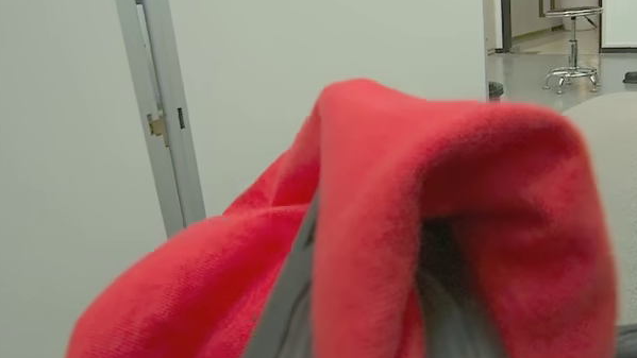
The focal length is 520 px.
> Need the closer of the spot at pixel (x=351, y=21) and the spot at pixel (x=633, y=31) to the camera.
spot at pixel (x=351, y=21)
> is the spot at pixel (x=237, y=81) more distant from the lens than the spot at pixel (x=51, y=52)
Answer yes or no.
yes
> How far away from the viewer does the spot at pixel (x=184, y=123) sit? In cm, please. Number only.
87.5
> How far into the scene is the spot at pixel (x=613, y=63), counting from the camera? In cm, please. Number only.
362.4
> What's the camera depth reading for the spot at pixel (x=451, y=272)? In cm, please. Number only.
7.7
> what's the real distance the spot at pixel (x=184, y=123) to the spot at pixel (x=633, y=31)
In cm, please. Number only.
403.0
